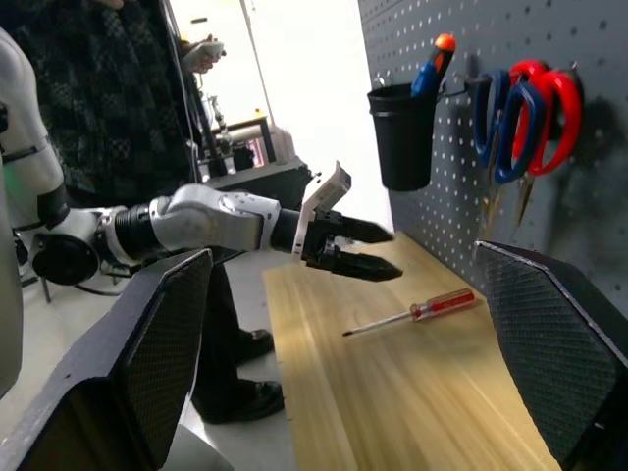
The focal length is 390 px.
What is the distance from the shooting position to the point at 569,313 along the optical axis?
0.219 ft

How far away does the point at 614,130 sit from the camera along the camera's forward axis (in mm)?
264

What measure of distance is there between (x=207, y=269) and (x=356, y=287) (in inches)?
20.84

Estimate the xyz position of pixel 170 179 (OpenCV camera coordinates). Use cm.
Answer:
(-32.5, -13.2, 91.2)

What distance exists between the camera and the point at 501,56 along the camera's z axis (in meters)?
0.35

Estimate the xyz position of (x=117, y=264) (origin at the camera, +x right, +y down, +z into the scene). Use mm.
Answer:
(-209, 33, 422)

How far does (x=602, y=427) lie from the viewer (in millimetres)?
62

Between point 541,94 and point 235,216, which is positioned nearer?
point 541,94

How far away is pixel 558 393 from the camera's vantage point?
0.07 metres

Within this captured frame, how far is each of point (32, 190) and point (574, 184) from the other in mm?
478

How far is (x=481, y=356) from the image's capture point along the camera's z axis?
41.7 centimetres

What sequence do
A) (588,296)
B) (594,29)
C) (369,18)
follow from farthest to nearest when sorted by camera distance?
1. (369,18)
2. (594,29)
3. (588,296)

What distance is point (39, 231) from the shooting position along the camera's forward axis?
1.240ft

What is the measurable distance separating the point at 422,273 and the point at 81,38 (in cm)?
83.8

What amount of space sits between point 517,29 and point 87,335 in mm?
387

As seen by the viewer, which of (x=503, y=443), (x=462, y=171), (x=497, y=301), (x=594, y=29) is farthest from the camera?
(x=462, y=171)

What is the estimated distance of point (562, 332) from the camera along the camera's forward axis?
68 millimetres

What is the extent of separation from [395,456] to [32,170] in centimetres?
41.5

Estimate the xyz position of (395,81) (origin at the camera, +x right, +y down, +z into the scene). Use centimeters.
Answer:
(13.4, -23.4, 58.8)

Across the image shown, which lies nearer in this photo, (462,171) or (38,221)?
(38,221)

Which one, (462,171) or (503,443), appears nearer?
(503,443)

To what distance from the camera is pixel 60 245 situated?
38.5 cm

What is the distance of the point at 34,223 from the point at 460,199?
484mm
